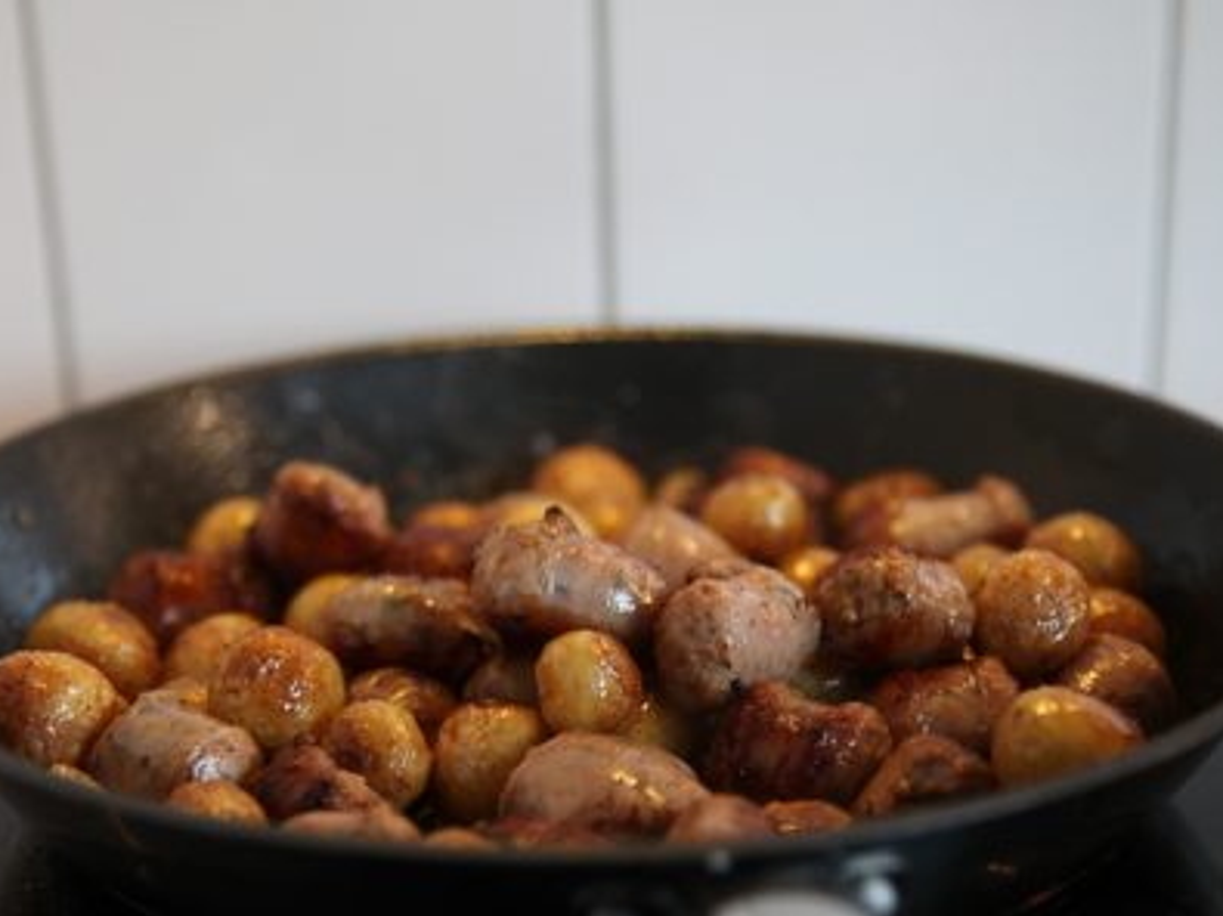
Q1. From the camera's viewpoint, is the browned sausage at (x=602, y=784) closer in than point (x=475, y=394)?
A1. yep

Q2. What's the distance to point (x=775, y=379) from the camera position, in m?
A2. It's 0.795 m away.

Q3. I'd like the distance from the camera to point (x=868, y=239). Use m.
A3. Close to 0.828 m.

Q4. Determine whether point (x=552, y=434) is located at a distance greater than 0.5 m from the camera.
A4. yep

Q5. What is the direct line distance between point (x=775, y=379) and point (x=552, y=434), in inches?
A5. Estimated: 2.4 in.

